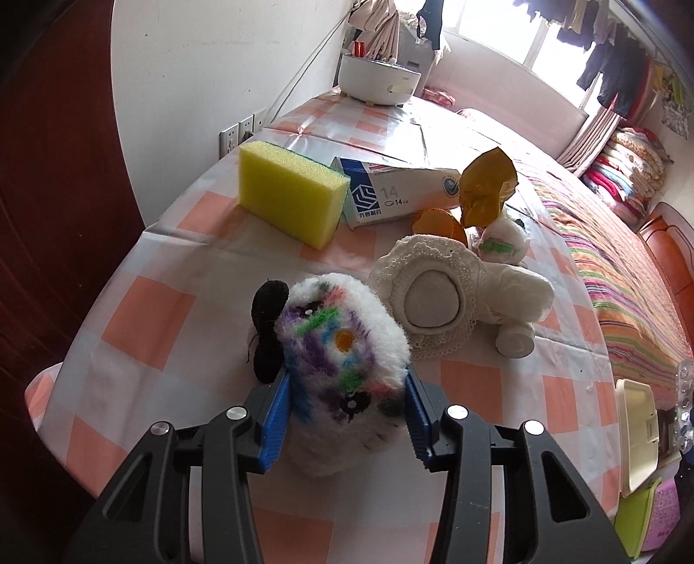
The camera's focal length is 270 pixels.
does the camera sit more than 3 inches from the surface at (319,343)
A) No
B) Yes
B
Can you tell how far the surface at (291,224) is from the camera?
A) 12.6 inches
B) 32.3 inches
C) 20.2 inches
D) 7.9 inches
D
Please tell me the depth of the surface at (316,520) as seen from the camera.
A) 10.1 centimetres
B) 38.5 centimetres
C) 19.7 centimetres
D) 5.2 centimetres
A
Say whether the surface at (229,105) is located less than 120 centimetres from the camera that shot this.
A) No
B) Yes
B
